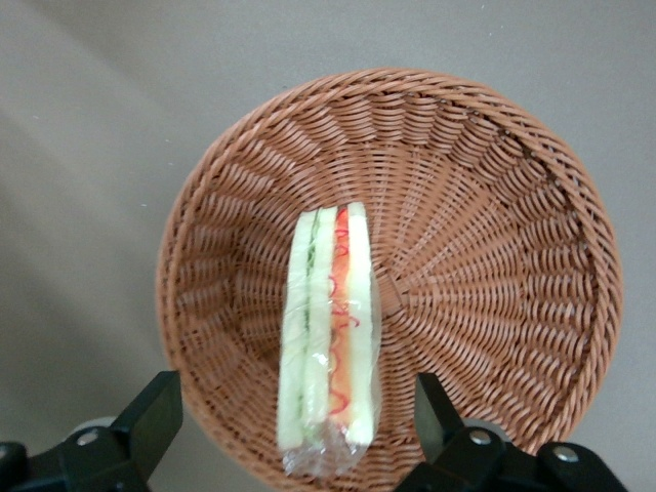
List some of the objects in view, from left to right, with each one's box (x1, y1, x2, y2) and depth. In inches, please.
- brown wicker basket: [157, 69, 622, 491], 11.1 in
- wrapped sandwich: [277, 203, 380, 476], 7.7 in

